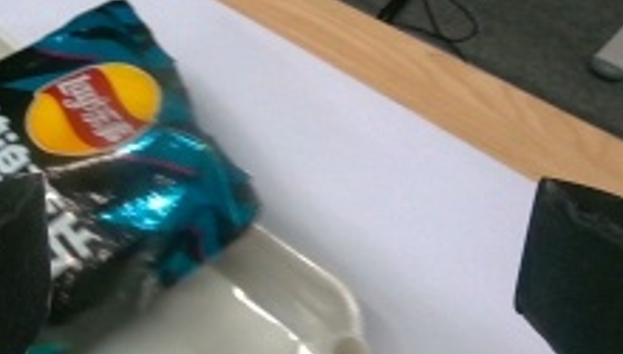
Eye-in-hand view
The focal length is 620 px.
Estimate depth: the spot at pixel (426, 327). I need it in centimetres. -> 30.2 cm
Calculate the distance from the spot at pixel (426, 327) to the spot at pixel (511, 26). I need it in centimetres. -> 125.4 cm
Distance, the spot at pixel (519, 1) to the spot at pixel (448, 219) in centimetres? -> 128.2 cm
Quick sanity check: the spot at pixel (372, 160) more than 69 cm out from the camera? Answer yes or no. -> No
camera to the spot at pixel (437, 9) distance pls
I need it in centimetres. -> 145.1 cm
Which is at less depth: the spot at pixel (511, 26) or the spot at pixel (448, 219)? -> The spot at pixel (448, 219)
